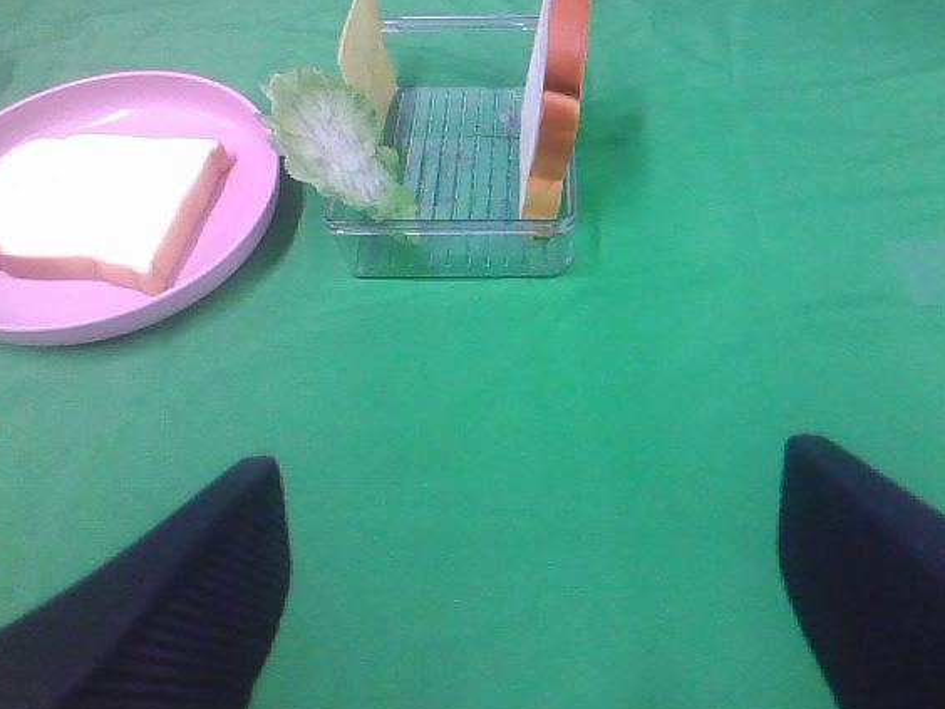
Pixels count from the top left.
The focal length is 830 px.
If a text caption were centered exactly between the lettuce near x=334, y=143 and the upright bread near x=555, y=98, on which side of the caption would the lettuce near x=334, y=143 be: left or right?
Left.
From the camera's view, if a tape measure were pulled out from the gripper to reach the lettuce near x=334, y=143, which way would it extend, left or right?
Left.
